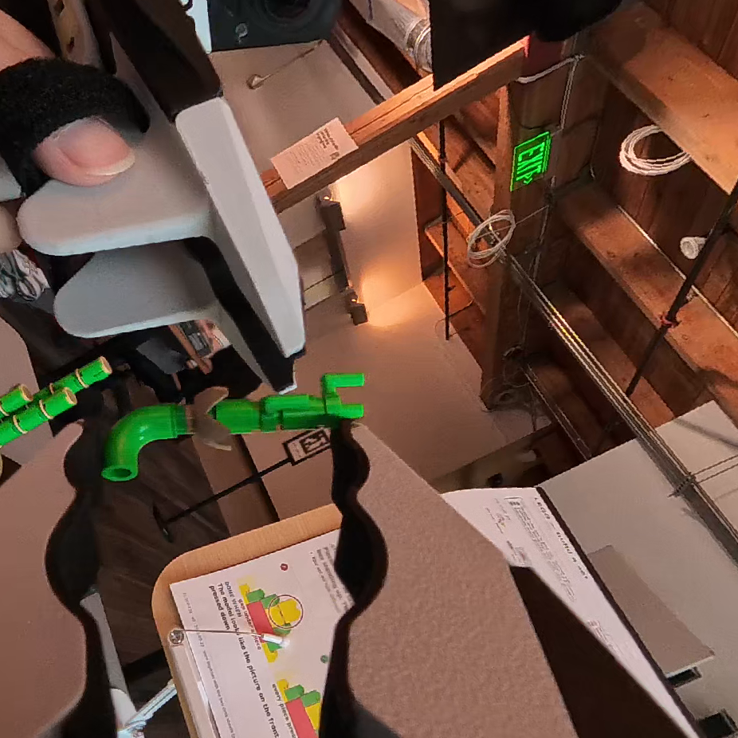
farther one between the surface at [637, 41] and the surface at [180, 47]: The surface at [637, 41]
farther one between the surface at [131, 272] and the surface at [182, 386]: The surface at [182, 386]
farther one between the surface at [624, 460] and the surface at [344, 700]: The surface at [624, 460]
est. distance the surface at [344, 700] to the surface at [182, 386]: 10.6 feet
